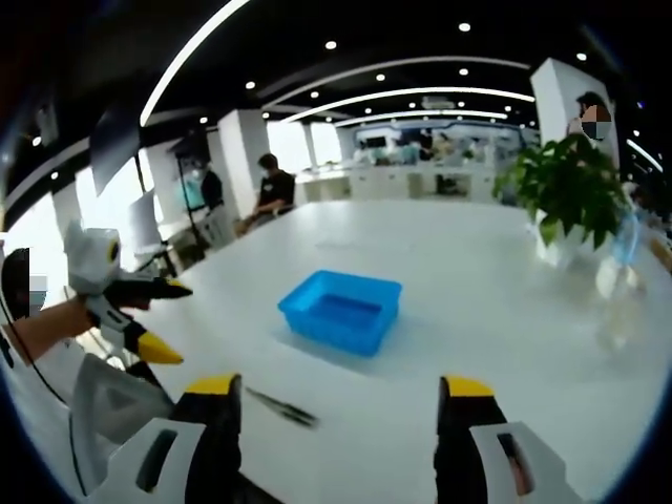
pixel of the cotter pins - No cotter pins visible.
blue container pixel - [342, 310]
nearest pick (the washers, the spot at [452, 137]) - Not found.
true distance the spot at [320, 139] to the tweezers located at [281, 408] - 5.93 metres.
